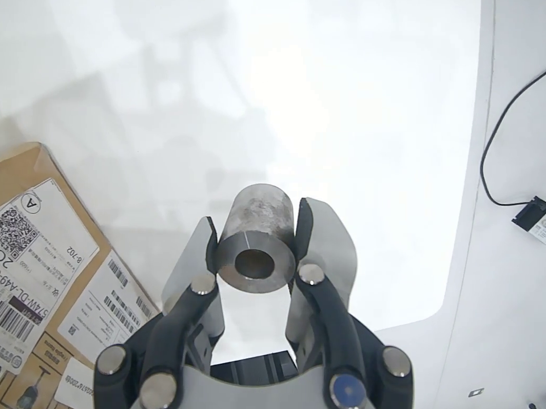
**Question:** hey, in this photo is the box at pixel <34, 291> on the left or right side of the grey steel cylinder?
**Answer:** left

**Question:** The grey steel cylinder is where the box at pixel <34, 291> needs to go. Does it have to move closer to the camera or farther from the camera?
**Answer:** closer

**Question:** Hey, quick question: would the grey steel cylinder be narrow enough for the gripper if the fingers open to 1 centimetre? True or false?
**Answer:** False

